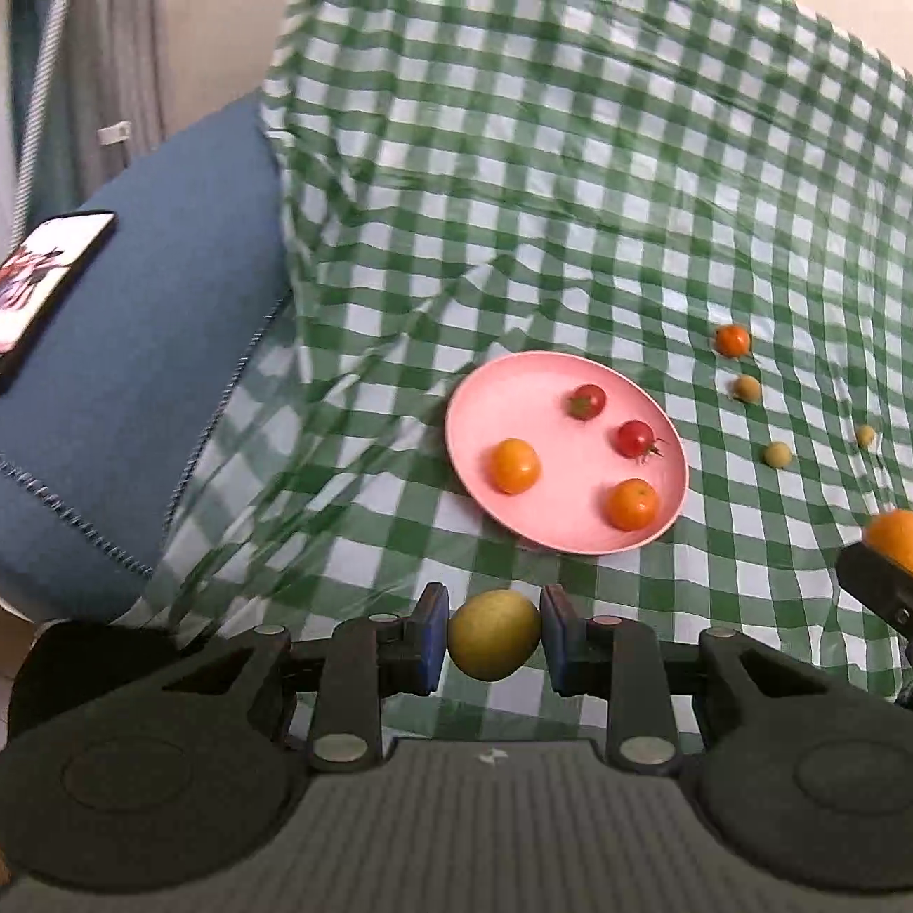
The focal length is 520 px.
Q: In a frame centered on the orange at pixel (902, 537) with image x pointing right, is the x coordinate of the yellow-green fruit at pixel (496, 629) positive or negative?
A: negative
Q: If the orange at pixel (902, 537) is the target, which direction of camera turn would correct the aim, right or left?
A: right
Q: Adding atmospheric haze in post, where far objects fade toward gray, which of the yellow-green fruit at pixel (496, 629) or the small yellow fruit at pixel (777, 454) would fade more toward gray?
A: the small yellow fruit
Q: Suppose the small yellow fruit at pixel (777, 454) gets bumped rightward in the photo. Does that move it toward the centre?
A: no
